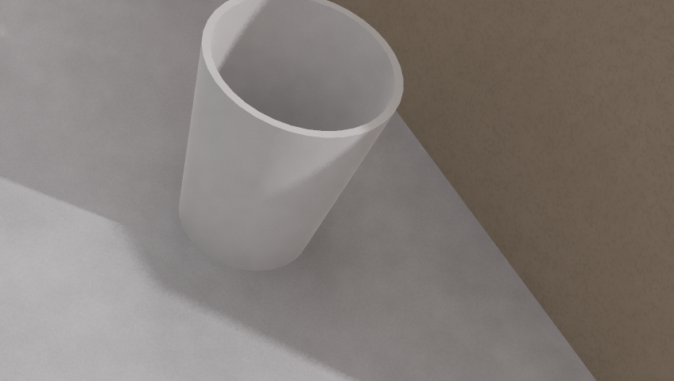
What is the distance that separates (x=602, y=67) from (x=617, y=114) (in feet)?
0.056

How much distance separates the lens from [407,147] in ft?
2.410

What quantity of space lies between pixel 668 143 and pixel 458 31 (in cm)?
11.5

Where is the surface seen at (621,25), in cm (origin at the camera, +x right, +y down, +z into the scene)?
(9.7, -5.6, 62.6)

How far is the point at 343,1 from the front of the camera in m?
0.762

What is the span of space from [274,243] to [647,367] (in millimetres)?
140

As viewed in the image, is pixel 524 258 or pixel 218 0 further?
pixel 218 0

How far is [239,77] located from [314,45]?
0.030 metres

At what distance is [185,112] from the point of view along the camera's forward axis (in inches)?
28.03

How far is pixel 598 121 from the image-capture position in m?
0.646

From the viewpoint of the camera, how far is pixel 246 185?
0.627m

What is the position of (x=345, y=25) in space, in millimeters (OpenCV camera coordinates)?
(3, -58, 651)

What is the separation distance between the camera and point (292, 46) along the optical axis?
26.00 inches

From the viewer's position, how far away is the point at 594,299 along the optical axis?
2.195 ft

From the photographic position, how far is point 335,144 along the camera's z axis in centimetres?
60.8

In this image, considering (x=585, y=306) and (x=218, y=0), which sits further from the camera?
(x=218, y=0)

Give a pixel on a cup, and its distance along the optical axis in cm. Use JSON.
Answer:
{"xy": [262, 160], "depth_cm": 61.5}

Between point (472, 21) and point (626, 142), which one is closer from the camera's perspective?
point (626, 142)
